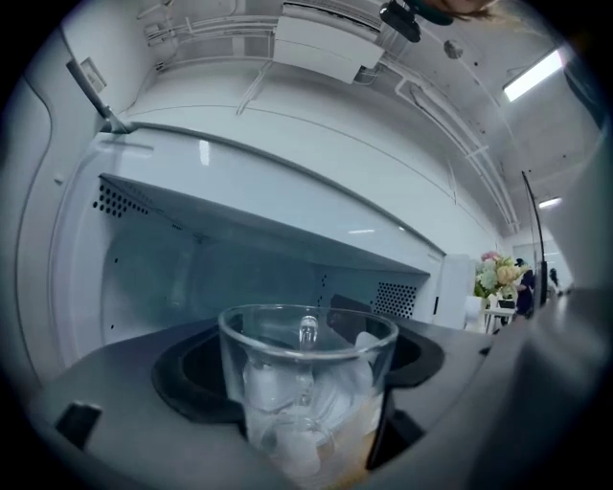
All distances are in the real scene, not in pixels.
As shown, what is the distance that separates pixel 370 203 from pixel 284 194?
6.0 cm

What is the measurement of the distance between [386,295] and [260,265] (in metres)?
0.254

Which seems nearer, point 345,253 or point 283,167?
point 283,167

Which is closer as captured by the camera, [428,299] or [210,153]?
[210,153]

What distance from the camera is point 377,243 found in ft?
0.323

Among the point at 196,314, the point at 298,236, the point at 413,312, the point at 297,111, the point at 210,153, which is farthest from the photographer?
the point at 297,111

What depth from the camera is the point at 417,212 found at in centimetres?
115.0

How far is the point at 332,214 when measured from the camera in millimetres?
84

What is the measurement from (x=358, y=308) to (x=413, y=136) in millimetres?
2379

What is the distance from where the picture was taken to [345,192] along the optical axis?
89 mm

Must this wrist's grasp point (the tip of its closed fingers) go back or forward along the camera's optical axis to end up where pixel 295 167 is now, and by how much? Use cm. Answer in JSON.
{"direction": "back", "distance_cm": 3.5}

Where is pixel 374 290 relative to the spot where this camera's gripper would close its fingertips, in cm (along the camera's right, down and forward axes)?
(9.6, 1.6, 9.1)

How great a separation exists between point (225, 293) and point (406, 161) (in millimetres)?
1878

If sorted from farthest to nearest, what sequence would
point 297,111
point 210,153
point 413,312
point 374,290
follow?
point 297,111
point 374,290
point 413,312
point 210,153

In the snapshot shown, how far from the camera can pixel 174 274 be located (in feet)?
0.699

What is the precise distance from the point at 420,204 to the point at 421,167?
22.51 inches

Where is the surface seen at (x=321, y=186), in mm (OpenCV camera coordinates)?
(9, -35, 82)

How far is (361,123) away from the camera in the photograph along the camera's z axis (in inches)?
46.91

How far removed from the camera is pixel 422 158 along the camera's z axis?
1350 mm

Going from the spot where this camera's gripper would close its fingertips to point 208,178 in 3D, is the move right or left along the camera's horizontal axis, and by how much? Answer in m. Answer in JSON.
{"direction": "left", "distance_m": 0.057}

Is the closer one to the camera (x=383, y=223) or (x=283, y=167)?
(x=283, y=167)

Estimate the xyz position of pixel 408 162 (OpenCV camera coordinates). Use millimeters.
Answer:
(1113, -900, 1251)

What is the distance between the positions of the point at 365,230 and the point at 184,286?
1.087 feet

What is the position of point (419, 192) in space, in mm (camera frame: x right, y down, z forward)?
(1148, -529, 1203)

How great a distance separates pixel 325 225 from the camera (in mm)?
82

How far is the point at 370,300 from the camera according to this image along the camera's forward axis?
203mm

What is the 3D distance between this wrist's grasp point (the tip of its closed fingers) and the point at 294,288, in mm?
240
